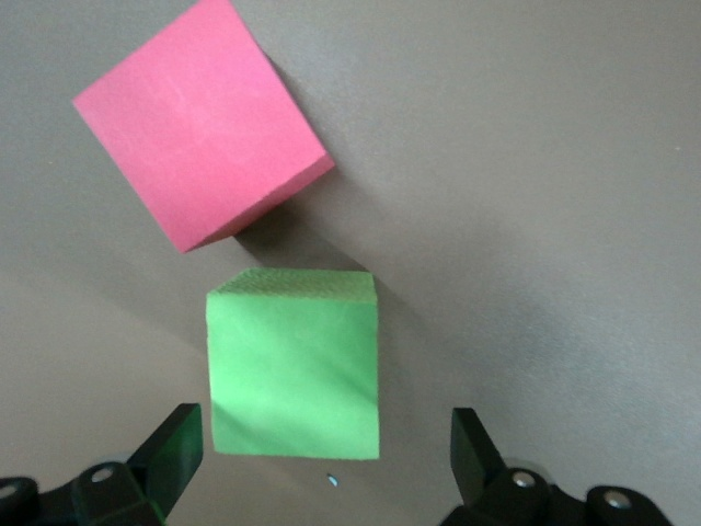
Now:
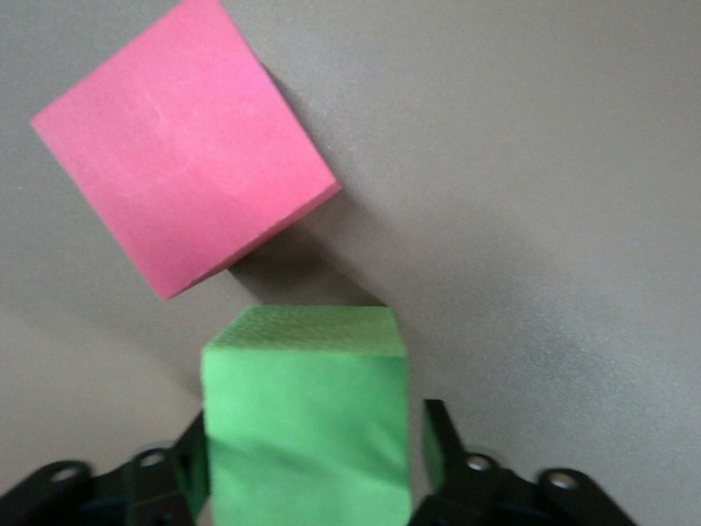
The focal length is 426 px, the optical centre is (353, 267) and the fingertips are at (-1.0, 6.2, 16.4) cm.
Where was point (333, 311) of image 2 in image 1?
[321, 273]
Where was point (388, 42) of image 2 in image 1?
[377, 34]
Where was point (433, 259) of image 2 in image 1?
[415, 229]
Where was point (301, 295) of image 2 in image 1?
[297, 262]
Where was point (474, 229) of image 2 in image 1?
[454, 203]
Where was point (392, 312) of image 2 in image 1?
[373, 276]
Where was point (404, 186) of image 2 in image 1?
[390, 164]
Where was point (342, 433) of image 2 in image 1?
[322, 366]
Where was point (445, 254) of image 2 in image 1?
[426, 225]
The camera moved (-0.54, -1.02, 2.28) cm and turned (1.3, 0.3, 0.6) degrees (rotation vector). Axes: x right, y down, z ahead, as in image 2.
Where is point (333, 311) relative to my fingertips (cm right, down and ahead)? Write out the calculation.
In image 1: (321, 273)
Lens distortion: small
With the camera's turn undone = (321, 273) rotated by (-1.3, -0.3, -0.6) degrees = (319, 283)
Shift in y = 283 - 311 = -28 px
Pixels from centre = 283 - 267 = 16 px
Depth = (focal length × move down - pixels from centre × move ahead) / shift = (426 × (-1.02) - 16 × 2.28) / (-28) = (-434.52 - 36.48) / (-28) = -471 / (-28) = 16.8 cm
Right of the camera = (x - centre x) × depth / focal length = (333 - 353) × 16.8 / 426 = -0.8 cm
Down from the camera = (y - centre y) × depth / focal length = (311 - 267) × 16.8 / 426 = 1.7 cm
Offset = (right, down, depth) - fingertips = (-0.8, 1.7, 16.8) - (-1.0, 6.2, 16.4) = (0.2, -4.5, 0.4) cm
Between the fingers? no
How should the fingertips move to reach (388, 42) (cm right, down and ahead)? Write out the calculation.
In image 1: (377, 34)
Lens distortion: small
With the camera's turn undone = (377, 34) rotated by (-1.3, -0.3, -0.6) degrees = (372, 46)
Shift in x = 372 - 388 = -16 px
Pixels from centre = 372 - 353 = 19 px
Depth = (focal length × move right - pixels from centre × move ahead) / shift = (426 × (-0.54) - 19 × 2.28) / (-16) = (-230.04 - 43.32) / (-16) = -273.36 / (-16) = 17.1 cm
Right of the camera = (x - centre x) × depth / focal length = (388 - 353) × 17.1 / 426 = 1.4 cm
Down from the camera = (y - centre y) × depth / focal length = (42 - 267) × 17.1 / 426 = -9.0 cm
Offset = (right, down, depth) - fingertips = (1.4, -9.0, 17.1) - (-1.0, 6.2, 16.4) = (2.4, -15.2, 0.7) cm
Between the fingers? no
